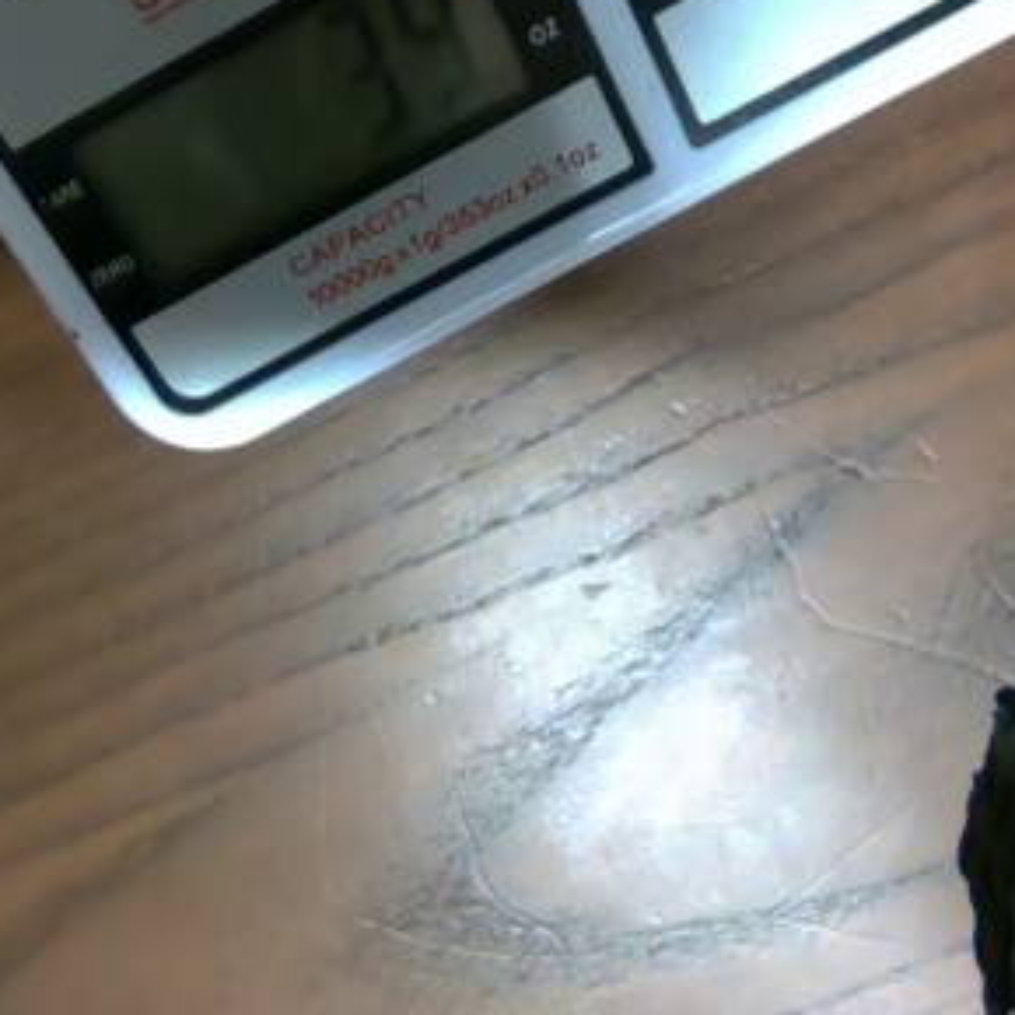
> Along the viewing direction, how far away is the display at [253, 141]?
about 0.135 meters
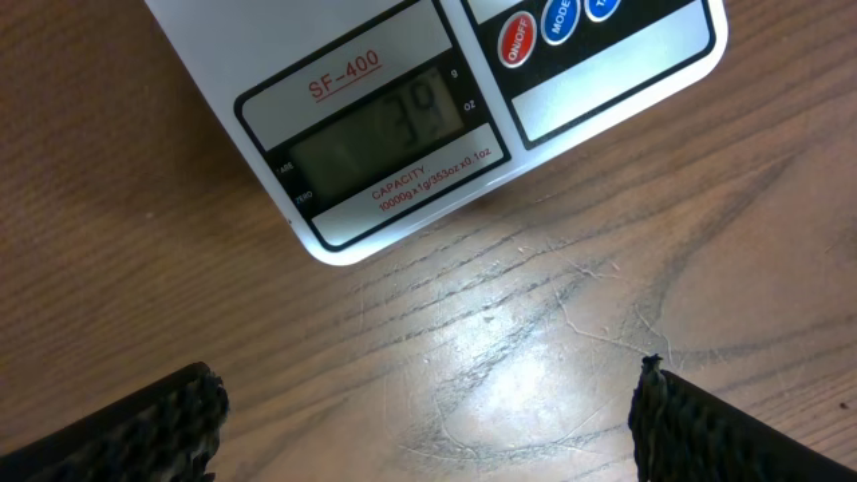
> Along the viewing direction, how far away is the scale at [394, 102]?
about 0.132 meters
